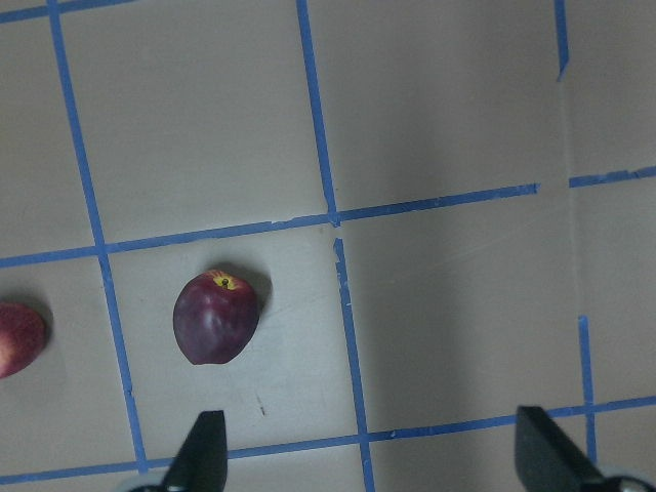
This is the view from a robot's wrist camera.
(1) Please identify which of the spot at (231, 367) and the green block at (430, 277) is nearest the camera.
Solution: not in view
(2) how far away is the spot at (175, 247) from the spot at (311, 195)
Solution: 0.148 m
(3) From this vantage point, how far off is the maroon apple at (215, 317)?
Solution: 0.422 m
